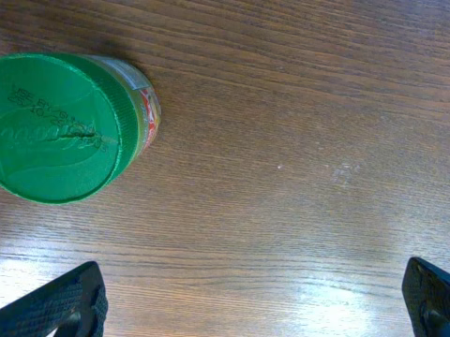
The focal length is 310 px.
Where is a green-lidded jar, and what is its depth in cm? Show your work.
Position in the image: (60, 113)
Edge pixels: (59, 53), (59, 203)
Size in pixels = 203 - 53 = 150 px
Actual size ≈ 6.6 cm
Distance = focal length · actual size / size in pixels = 310 · 6.6 / 150 = 13.6 cm
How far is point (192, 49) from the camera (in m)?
0.201
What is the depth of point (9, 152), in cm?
13.0
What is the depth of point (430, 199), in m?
0.249
